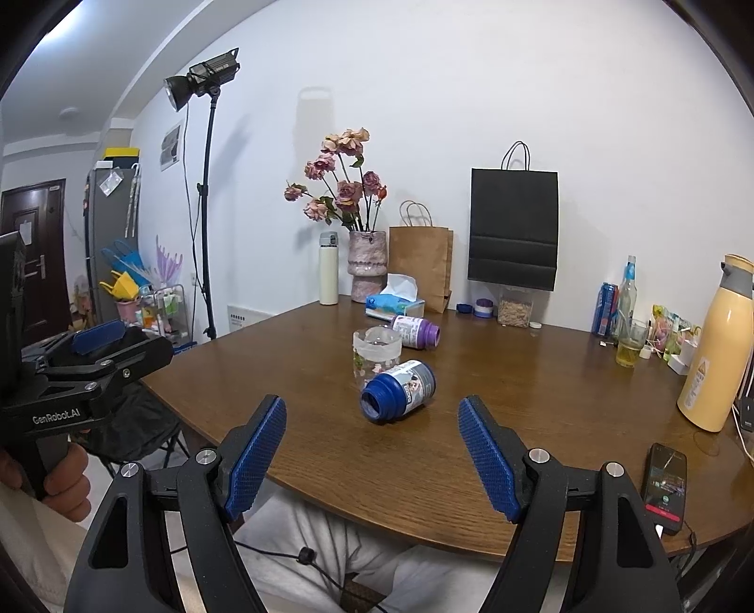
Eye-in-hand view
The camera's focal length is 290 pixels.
* **the blue bottle size along longest axis:** 10.9 centimetres
* **width of the blue bottle in scene:** 6.1 centimetres
* **the cup at pixel 378,345 to the brown paper bag at pixel 420,252 dist:** 56.9 centimetres
* **the brown paper bag depth estimate:** 89.1 centimetres
